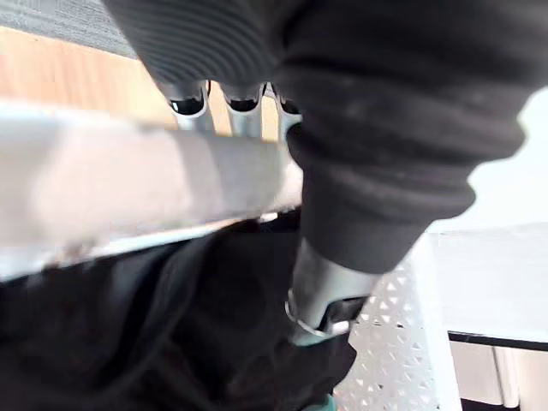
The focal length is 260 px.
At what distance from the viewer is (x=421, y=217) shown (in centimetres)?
5.3

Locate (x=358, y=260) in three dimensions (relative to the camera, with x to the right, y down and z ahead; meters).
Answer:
(0.018, 0.011, 0.060)

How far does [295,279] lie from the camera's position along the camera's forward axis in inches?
2.90

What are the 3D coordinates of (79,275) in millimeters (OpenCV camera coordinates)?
(-69, 21, 88)

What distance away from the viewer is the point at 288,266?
107mm

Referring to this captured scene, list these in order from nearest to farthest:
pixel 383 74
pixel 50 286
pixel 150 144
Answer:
pixel 383 74 → pixel 150 144 → pixel 50 286

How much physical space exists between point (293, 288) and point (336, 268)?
0.02 m

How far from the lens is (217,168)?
78 mm

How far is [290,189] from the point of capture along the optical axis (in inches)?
4.20

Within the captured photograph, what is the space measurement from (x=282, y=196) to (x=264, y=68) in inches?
2.04

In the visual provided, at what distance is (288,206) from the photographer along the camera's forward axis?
113 mm

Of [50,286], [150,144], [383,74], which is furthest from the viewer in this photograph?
[50,286]

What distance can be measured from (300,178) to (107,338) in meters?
0.09

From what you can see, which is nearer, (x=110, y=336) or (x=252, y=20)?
(x=252, y=20)

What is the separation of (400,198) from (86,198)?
0.212 ft

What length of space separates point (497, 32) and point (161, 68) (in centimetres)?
7.0

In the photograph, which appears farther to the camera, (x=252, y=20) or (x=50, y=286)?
(x=50, y=286)

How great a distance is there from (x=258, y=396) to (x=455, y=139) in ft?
0.37

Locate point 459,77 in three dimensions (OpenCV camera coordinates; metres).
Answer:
(0.025, -0.019, 0.036)

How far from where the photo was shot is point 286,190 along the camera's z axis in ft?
0.34

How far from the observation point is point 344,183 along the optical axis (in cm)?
4.8

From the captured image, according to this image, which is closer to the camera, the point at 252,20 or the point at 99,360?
the point at 252,20

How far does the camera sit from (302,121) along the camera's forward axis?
1.97 inches
